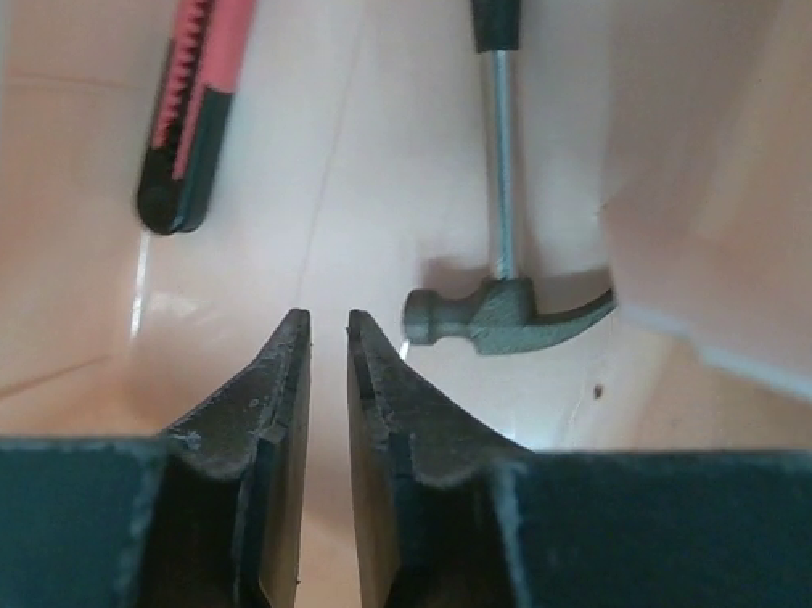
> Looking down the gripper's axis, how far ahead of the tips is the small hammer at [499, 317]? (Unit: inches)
0.7 in
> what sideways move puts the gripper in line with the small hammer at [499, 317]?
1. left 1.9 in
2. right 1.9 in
2
